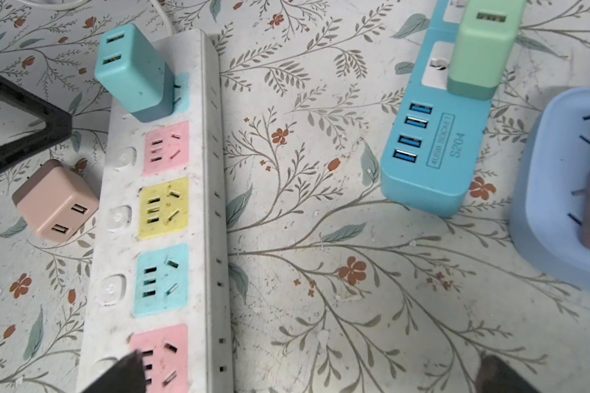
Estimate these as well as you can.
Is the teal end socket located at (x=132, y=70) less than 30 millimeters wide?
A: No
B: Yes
A

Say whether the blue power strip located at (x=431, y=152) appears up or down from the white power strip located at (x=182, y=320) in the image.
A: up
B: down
A

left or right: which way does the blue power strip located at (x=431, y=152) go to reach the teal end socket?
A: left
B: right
A

